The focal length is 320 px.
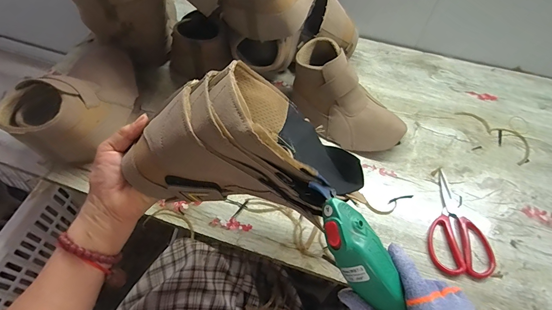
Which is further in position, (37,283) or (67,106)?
(67,106)

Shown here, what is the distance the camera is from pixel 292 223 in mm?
521

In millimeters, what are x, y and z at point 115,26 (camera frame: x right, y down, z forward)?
(-281, -225, 553)

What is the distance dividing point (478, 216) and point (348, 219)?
0.384 meters

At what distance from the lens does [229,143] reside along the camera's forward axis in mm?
271

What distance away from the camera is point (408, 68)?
764 millimetres

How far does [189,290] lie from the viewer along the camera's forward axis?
0.473 meters

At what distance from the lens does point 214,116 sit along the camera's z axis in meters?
0.273

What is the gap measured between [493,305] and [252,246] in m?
0.368

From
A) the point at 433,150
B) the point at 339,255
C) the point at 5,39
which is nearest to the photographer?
the point at 339,255

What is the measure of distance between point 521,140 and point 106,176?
2.503ft

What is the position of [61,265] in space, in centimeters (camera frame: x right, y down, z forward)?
(-20.9, 10.8, 30.8)

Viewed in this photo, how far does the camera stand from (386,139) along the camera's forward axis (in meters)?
0.591

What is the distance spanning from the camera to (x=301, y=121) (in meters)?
0.441

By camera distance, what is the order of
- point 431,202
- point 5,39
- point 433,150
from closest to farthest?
point 431,202, point 433,150, point 5,39

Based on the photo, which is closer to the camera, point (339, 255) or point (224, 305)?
point (339, 255)

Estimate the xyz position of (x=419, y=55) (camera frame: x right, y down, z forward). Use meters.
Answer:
(0.360, -0.251, 0.795)

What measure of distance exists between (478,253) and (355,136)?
27.5 centimetres

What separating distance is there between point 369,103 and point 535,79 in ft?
1.535

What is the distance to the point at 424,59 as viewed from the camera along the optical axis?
2.577 feet

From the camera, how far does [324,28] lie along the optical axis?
2.135 ft

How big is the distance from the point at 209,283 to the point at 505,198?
0.539 meters

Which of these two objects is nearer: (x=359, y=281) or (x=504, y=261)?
(x=359, y=281)
